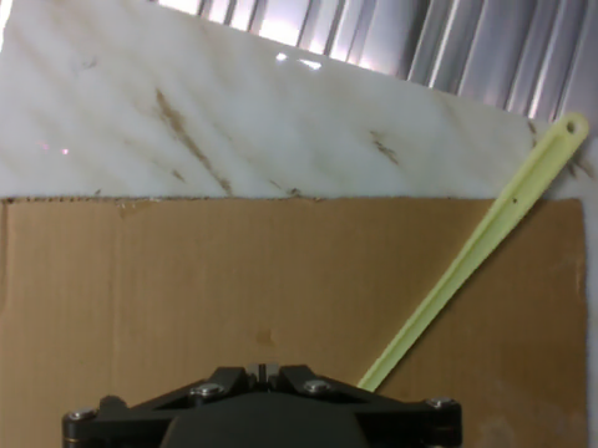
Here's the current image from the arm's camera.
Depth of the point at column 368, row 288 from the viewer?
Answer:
42.1 cm
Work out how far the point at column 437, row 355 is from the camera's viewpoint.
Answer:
42.2 cm
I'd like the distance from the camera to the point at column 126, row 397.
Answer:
40.8 cm
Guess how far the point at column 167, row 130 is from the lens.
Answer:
41.9 cm
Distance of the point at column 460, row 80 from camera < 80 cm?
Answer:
Yes
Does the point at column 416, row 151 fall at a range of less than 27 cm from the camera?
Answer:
No
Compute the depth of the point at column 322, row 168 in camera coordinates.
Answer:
42.7 cm
